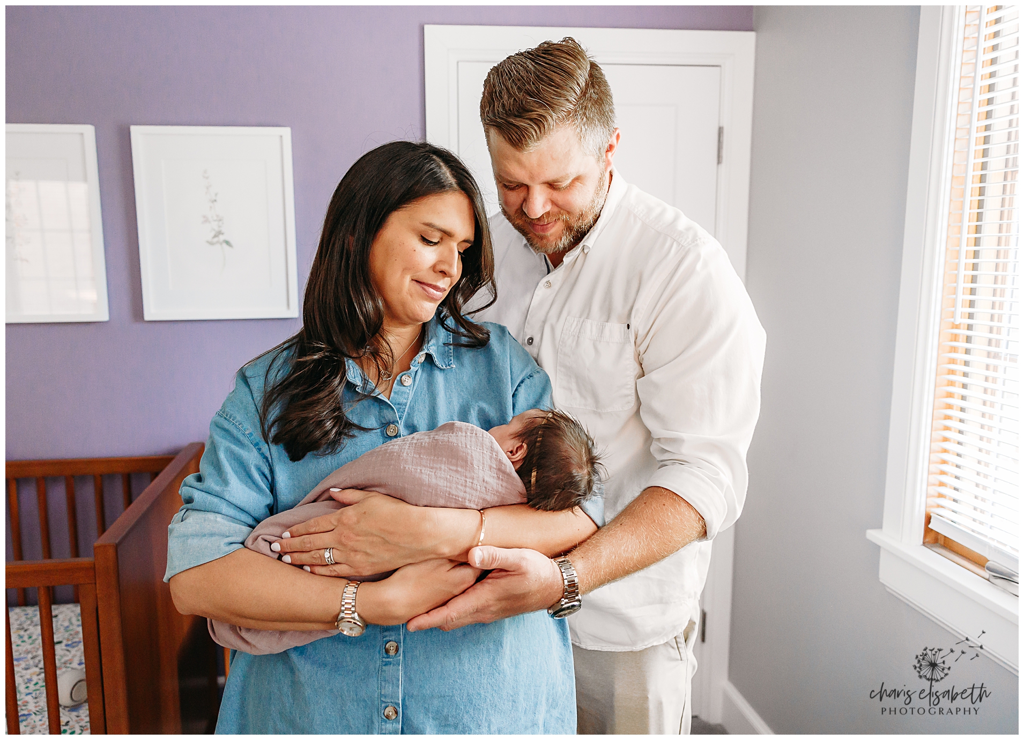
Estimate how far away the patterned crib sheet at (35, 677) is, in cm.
190.1
